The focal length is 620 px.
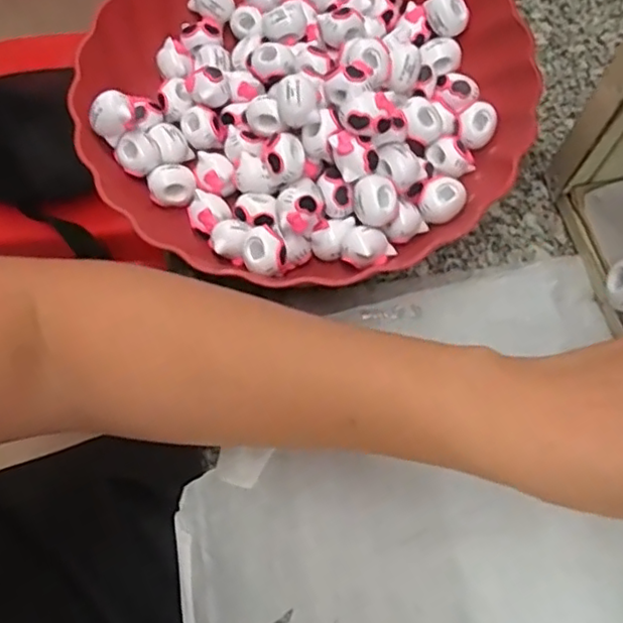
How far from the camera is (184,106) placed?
357 millimetres

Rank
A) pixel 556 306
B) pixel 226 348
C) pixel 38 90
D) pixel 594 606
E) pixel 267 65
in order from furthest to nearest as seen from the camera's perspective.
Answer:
pixel 38 90 > pixel 267 65 > pixel 556 306 > pixel 594 606 > pixel 226 348

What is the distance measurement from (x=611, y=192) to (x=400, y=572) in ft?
0.700

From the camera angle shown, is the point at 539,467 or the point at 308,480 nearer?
the point at 539,467

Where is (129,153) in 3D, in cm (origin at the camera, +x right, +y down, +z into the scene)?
(-10.0, -8.7, 33.7)

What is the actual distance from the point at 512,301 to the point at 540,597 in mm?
135

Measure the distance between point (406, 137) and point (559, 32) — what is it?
0.151 m

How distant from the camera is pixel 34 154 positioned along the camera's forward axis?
0.631 metres

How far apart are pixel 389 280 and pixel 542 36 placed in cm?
20.0

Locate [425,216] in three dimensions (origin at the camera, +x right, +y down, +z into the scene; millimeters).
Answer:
(60, -50, 326)

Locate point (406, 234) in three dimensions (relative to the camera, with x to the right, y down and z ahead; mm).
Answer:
(50, -40, 324)

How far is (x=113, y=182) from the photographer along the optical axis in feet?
1.049

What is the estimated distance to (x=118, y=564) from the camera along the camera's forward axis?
35.7cm

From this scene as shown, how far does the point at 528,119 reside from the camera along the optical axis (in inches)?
12.55

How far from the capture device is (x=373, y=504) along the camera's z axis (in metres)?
0.291

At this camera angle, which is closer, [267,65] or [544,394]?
[544,394]

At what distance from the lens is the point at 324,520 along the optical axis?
290mm

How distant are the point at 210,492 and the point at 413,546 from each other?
97mm

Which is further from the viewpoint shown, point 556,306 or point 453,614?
point 556,306

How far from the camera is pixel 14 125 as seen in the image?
0.636 meters

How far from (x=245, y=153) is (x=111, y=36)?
11.4cm

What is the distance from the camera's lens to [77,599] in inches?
13.34

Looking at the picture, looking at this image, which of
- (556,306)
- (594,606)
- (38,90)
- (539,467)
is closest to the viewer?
(539,467)
